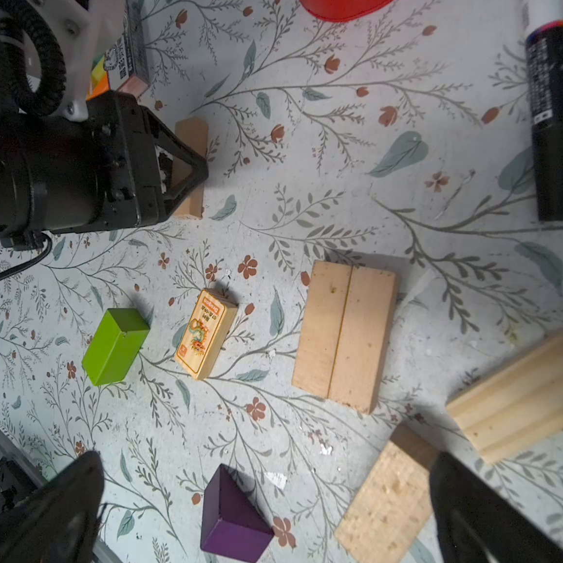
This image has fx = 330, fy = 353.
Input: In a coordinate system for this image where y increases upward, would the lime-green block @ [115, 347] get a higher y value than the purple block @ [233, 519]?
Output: yes
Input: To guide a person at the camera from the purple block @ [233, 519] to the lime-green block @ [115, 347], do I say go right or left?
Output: left
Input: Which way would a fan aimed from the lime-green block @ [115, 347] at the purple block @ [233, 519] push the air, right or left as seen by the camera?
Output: right
